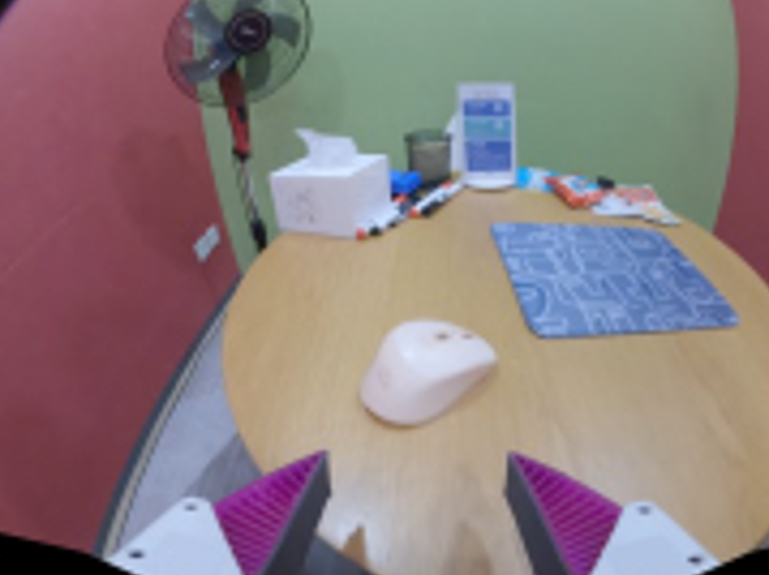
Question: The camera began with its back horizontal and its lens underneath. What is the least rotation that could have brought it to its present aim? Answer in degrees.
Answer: roughly 57°

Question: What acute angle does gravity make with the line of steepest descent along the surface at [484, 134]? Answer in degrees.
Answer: roughly 4°

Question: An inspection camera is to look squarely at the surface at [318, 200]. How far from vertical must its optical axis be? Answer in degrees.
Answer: roughly 90°

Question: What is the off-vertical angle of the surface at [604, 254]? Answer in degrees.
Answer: roughly 90°

